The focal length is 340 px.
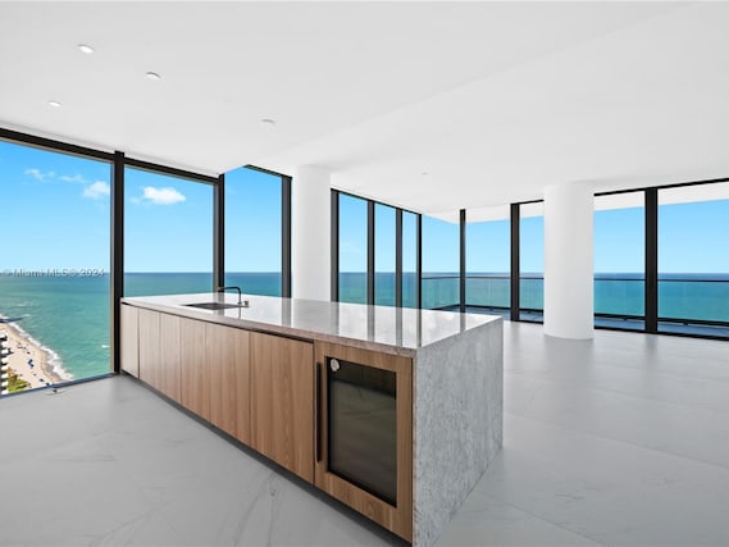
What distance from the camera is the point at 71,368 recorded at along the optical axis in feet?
35.3

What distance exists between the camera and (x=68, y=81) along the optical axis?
2264 millimetres

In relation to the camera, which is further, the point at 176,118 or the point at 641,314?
the point at 641,314

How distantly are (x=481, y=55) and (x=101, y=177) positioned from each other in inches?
158

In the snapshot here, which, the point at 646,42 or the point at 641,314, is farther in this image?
the point at 641,314

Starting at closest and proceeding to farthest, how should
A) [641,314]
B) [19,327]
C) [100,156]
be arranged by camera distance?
[100,156] < [641,314] < [19,327]

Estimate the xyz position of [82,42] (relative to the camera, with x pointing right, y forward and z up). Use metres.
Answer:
(-1.61, 1.88, 1.31)

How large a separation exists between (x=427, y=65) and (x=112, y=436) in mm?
3261

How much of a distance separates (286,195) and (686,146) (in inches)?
203

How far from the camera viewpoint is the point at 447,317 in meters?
2.07

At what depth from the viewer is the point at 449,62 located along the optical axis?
2.21 m

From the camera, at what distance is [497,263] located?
8633 mm

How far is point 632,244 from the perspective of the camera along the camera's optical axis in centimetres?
668

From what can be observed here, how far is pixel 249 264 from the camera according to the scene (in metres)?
8.50

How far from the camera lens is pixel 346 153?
4.19 metres

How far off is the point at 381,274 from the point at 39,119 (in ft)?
18.2

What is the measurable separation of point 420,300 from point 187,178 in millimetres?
6253

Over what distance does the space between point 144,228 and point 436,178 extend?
10601 millimetres

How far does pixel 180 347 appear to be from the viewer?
8.63 feet

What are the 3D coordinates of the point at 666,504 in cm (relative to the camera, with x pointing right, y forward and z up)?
(143, 169, -109)

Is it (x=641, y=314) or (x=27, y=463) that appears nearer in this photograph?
(x=27, y=463)

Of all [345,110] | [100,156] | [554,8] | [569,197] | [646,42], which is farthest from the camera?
[569,197]

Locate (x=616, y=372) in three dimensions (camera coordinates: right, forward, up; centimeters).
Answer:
(281, 396, -110)
